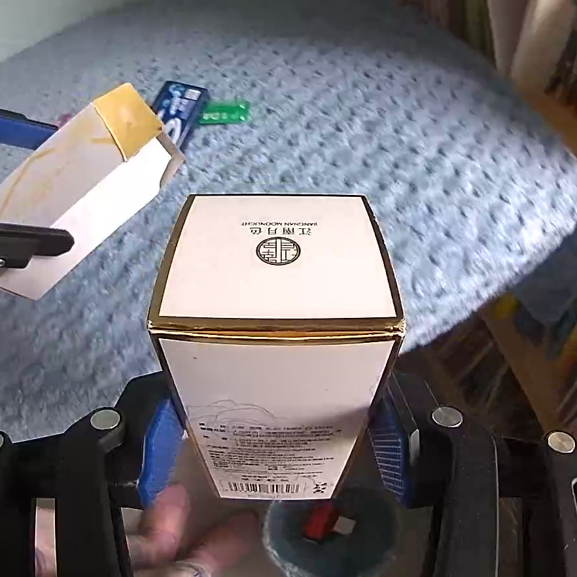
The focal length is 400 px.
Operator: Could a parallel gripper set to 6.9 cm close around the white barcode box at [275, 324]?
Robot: Yep
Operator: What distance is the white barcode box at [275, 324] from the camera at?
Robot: The camera is 7.3 cm from the white barcode box at [275, 324].
